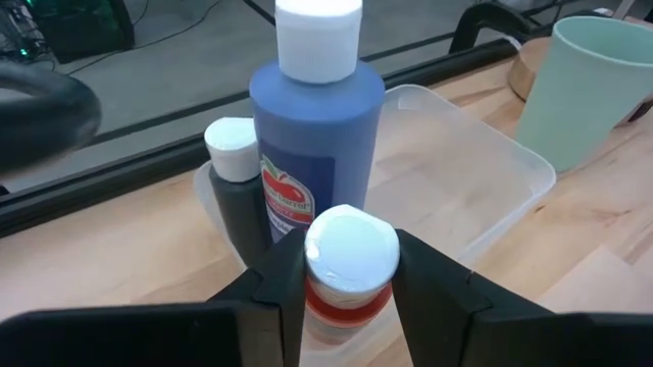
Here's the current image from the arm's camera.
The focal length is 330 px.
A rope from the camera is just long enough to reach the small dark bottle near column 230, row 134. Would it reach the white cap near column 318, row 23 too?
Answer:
yes
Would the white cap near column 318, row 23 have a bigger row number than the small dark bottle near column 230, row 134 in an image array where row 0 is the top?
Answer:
no
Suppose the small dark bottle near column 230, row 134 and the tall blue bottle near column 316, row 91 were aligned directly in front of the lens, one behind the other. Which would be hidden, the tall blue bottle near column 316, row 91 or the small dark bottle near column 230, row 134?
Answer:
the small dark bottle
